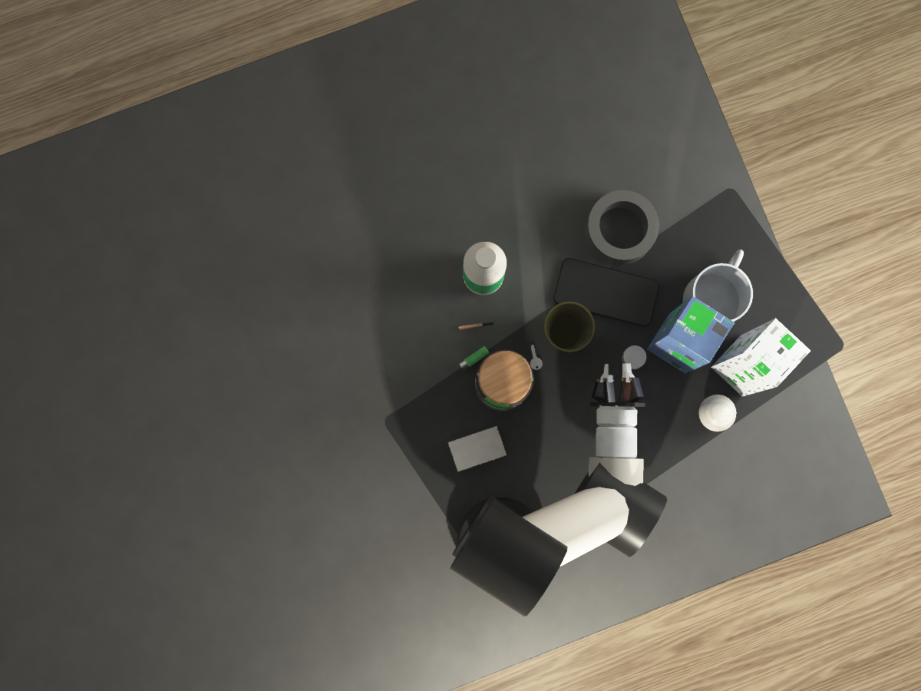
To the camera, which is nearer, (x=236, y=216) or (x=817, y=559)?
(x=236, y=216)

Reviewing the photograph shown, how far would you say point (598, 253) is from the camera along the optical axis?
192.3 centimetres

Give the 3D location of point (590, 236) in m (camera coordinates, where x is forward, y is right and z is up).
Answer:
(1.899, 0.203, 0.170)

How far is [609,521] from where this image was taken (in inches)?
66.47

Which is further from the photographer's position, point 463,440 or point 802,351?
point 463,440

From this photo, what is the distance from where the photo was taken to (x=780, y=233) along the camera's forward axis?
8.930 ft

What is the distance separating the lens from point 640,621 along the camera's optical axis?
2630 millimetres

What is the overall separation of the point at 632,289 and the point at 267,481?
0.649 m

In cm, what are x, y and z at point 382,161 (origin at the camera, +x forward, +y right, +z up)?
(196.1, -12.6, 29.7)

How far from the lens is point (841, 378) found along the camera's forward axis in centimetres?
268.7

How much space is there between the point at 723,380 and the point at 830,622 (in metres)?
0.972

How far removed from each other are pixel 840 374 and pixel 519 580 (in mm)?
1433

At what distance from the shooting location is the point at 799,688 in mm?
2616

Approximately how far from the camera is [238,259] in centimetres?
194.3

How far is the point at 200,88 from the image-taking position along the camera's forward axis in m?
1.973

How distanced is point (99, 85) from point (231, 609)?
1404mm
